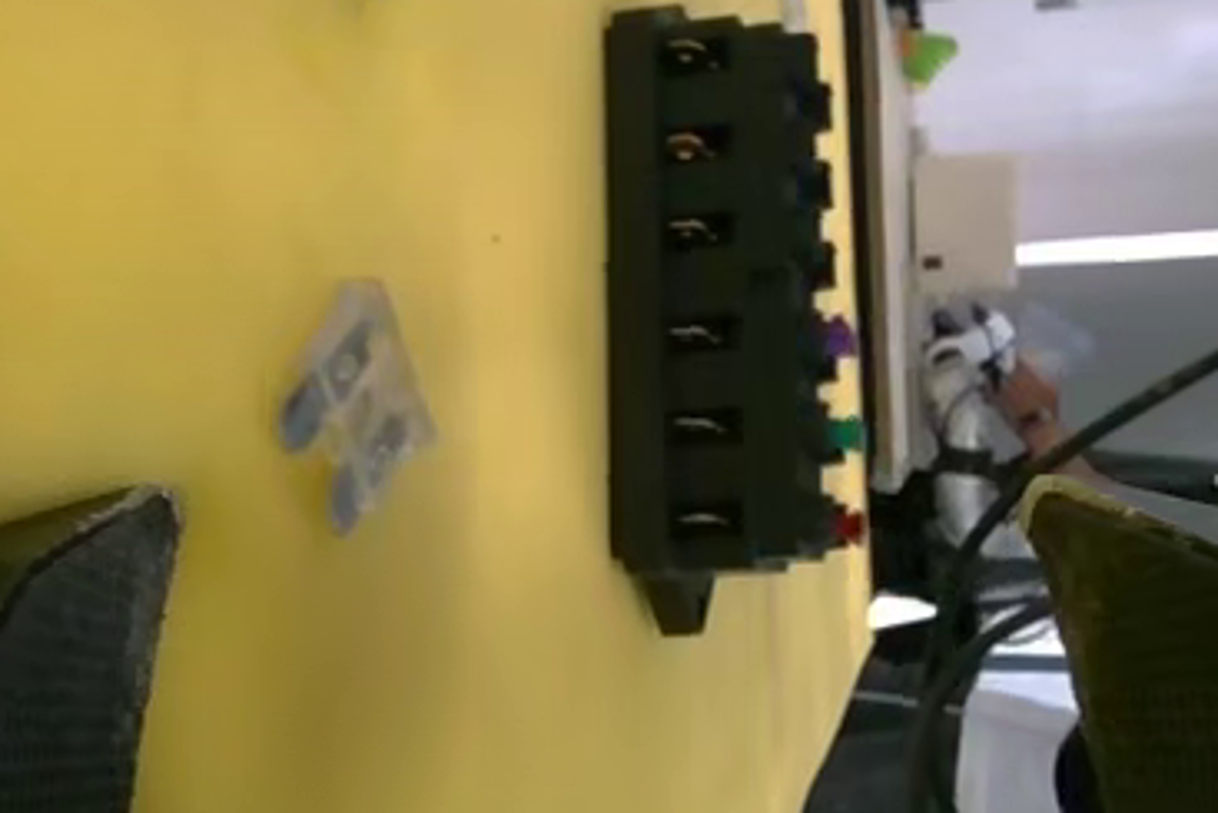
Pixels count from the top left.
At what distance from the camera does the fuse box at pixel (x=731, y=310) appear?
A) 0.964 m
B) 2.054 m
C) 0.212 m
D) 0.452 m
C
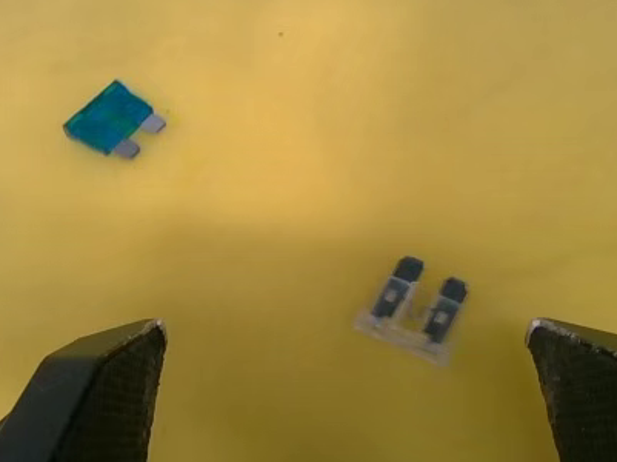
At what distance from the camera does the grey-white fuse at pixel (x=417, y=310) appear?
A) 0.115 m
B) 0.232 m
A
